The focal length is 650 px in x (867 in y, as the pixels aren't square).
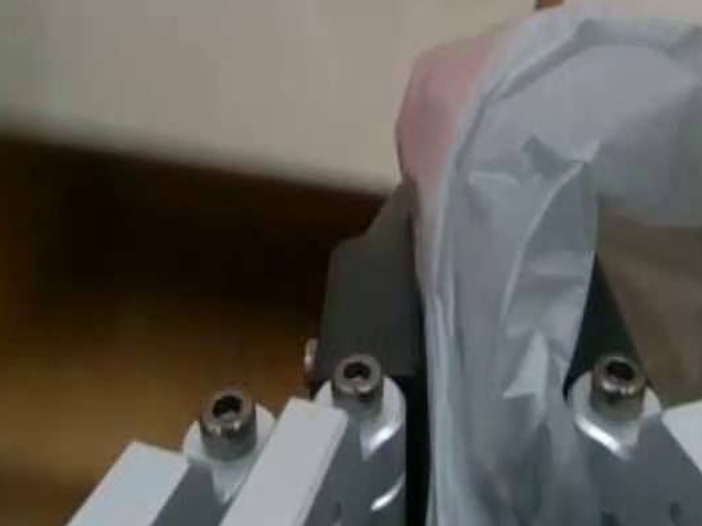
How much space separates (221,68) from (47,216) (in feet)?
1.019

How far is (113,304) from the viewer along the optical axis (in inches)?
25.05

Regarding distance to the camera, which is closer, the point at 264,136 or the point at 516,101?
the point at 516,101

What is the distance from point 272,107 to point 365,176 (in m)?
0.062

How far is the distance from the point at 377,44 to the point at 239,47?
7.7 centimetres

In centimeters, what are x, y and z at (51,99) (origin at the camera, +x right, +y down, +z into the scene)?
(-17.2, -7.1, 38.2)

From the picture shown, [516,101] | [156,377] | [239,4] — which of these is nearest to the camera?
[516,101]

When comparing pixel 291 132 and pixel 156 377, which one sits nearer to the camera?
pixel 291 132

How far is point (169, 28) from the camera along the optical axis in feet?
1.178

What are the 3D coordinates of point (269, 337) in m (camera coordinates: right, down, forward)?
(-0.076, 0.052, 0.626)

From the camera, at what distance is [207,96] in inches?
14.70

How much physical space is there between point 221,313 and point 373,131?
0.319 metres

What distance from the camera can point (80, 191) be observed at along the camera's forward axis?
2.179 feet

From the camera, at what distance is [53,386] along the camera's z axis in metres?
0.557

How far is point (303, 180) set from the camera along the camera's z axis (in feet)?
1.284

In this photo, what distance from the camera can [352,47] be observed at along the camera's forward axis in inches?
13.96

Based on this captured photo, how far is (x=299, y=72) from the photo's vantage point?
0.363m

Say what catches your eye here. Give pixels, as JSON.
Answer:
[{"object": "bag", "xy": [552, 177]}]
